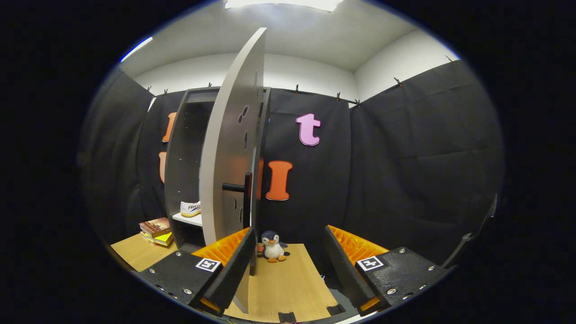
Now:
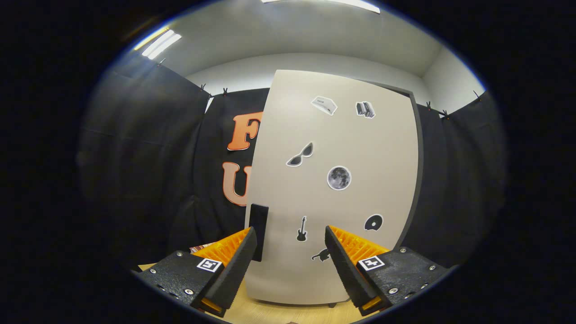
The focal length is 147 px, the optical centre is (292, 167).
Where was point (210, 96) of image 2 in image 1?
[153, 96]
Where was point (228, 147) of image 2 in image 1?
[163, 140]
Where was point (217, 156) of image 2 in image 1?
[155, 148]
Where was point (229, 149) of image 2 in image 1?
[163, 141]
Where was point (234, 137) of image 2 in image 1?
[167, 130]
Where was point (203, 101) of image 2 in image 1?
[148, 101]
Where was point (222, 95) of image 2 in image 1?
[163, 95]
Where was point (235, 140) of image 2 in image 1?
[167, 133]
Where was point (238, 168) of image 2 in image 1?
[168, 157]
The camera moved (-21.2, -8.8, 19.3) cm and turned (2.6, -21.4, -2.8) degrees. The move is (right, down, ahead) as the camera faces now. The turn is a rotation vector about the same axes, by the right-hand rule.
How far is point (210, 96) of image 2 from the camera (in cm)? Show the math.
Match in image 1: (153, 96)
Lens distortion: too large to triangulate
Depth by eye ≈ 108.3 cm
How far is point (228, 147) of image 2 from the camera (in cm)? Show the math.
Match in image 1: (163, 140)
Lens distortion: too large to triangulate
Depth by eye ≈ 95.6 cm
